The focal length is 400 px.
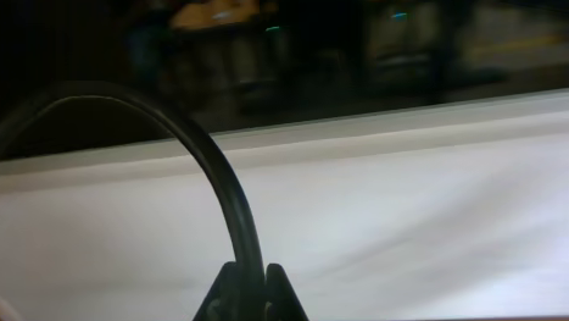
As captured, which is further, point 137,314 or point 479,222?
point 137,314

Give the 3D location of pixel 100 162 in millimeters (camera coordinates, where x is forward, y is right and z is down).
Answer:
(544, -260, 3)

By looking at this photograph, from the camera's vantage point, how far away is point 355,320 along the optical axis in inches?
28.23

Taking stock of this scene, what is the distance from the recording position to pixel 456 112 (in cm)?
50.0

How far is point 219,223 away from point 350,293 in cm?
25.5

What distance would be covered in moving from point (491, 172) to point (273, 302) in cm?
52.4

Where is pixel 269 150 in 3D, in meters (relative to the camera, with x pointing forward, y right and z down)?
(0.517, -0.020, -0.013)

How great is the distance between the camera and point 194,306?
715mm

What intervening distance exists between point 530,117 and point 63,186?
0.626m

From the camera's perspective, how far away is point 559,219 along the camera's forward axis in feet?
1.861

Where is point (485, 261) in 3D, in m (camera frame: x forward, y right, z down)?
(0.621, 0.303, 0.152)

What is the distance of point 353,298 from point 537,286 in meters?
0.286

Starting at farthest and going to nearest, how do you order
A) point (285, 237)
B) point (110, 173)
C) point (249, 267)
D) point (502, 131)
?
1. point (285, 237)
2. point (110, 173)
3. point (502, 131)
4. point (249, 267)

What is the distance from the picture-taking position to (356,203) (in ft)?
1.841

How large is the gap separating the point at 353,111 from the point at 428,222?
0.195 m

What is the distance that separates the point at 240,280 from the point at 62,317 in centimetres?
84.2

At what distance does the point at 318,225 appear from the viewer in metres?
0.587

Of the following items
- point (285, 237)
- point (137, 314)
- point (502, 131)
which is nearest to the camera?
point (502, 131)

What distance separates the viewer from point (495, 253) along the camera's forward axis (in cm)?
61.0

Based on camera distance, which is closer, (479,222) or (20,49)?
(479,222)

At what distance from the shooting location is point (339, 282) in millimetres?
660

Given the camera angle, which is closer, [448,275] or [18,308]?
[448,275]

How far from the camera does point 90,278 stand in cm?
68.2
